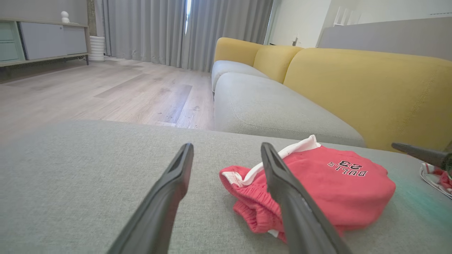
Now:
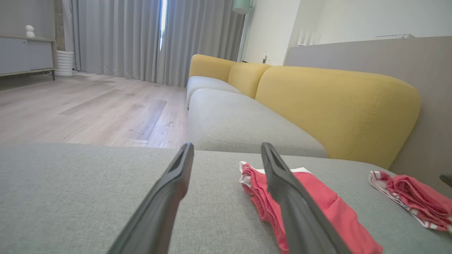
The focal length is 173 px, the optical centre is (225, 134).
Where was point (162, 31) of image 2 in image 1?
[188, 14]
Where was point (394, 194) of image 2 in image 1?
[448, 190]
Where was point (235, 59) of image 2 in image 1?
[262, 42]
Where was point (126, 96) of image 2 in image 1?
[154, 80]
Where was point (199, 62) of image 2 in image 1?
[225, 46]
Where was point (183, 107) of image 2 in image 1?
[208, 92]
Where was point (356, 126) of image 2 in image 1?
[402, 115]
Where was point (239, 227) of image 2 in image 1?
hidden
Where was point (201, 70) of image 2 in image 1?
[226, 54]
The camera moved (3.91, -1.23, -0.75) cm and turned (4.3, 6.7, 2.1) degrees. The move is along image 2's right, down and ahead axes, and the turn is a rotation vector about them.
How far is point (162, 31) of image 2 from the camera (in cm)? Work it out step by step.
In image 1: (188, 14)
Lens distortion: small
Without the rotation = (188, 14) rotated by (-4.3, -6.7, -2.1) degrees = (164, 31)
Parallax in x = 164 − 162 = 2 px, too small to triangulate
Depth ≈ 305.3 cm
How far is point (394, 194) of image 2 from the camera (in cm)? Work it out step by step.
In image 1: (448, 190)
Lens distortion: too large to triangulate
Depth ≈ 35.3 cm
